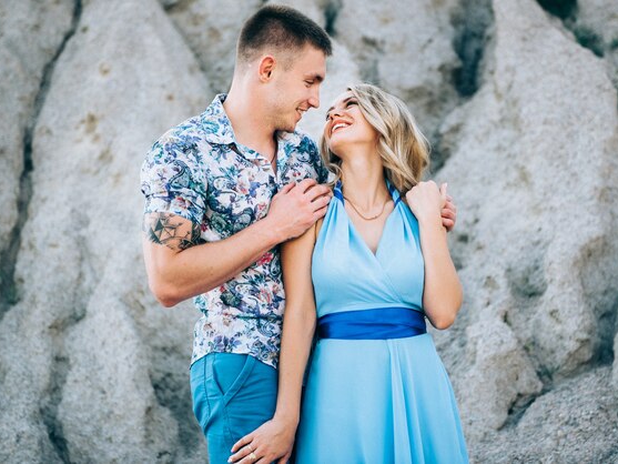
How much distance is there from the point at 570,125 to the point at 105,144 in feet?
11.4

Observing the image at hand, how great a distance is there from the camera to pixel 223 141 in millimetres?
2990

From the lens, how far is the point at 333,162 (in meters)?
3.57

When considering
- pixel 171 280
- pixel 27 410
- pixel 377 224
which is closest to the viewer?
pixel 171 280

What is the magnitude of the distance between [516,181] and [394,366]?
7.62ft

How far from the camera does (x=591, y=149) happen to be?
4.52 meters

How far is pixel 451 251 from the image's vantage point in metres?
4.84

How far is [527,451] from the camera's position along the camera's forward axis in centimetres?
371

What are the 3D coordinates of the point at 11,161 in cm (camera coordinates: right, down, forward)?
(-233, -55, 539)

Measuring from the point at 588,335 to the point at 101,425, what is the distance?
3.01 m

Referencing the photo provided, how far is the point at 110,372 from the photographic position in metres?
4.39

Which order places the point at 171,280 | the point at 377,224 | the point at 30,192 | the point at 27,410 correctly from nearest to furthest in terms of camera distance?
the point at 171,280
the point at 377,224
the point at 27,410
the point at 30,192

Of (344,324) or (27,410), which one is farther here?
(27,410)

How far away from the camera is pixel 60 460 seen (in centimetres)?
426

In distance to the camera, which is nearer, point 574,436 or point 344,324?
point 344,324

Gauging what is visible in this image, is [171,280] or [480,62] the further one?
[480,62]

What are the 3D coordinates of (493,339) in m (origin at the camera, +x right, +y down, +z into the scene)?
(1.11, 0.64, 4.08)

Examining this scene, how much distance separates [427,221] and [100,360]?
248 centimetres

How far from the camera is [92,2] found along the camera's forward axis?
20.2 ft

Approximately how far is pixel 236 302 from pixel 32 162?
332 cm

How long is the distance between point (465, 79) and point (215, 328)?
12.6 ft

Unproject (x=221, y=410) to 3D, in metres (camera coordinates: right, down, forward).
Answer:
(-0.36, 0.72, 2.77)

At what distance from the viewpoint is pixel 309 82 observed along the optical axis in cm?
329
